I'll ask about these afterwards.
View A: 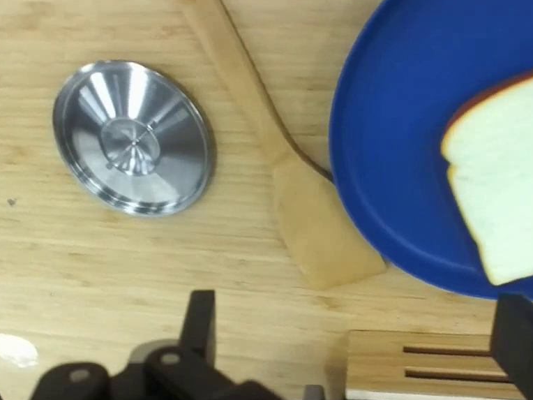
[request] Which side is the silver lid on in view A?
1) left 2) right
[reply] 1
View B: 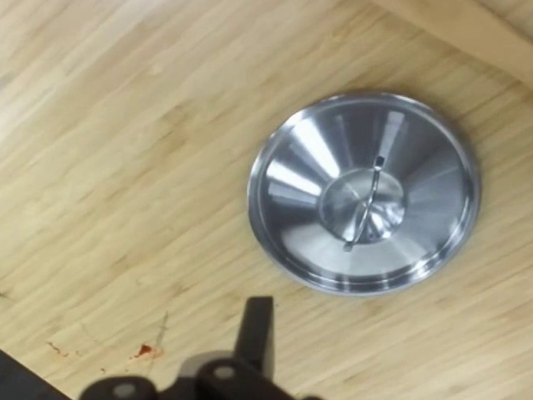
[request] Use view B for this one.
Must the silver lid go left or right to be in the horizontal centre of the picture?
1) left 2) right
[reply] 1
